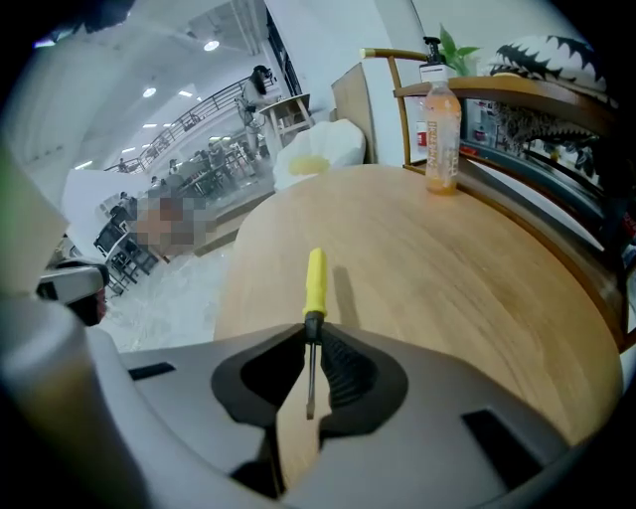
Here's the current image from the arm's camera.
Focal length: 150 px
measured depth of the spot at pixel (202,170) (mm) ... 2222
oval wooden table position in the image ... (447,277)
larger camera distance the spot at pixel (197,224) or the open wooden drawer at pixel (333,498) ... Open wooden drawer not visible.
est. distance the spot at pixel (187,181) to the spot at pixel (334,124) (mm) ... 2780
